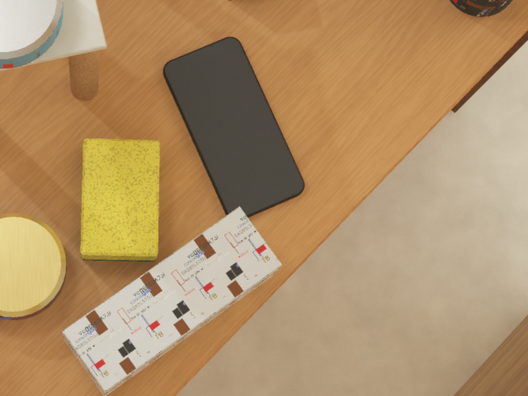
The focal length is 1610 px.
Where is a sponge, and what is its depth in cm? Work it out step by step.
Position in the image: (120, 200)
Edges: (119, 260), (121, 139)
Size in pixels = √((121 - 119)² + (260 - 139)²) = 121 px
Physical size ≈ 9.9 cm
Depth = focal length × physical size / size in pixels = 1610 × 9.9 / 121 = 131.7 cm
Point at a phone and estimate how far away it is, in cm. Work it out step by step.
Position in the image: (233, 128)
Edges: (197, 48), (269, 208)
Size in pixels = √((269 - 197)² + (208 - 48)²) = 175 px
Physical size ≈ 15.0 cm
Depth = focal length × physical size / size in pixels = 1610 × 15.0 / 175 = 138.0 cm
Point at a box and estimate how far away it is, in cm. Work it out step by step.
Position in the image: (171, 301)
Edges: (81, 365), (261, 237)
Size in pixels = √((261 - 81)² + (365 - 237)²) = 221 px
Physical size ≈ 17.2 cm
Depth = focal length × physical size / size in pixels = 1610 × 17.2 / 221 = 125.3 cm
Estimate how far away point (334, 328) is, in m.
2.212
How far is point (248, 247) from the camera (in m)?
1.274
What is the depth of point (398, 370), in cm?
221.2
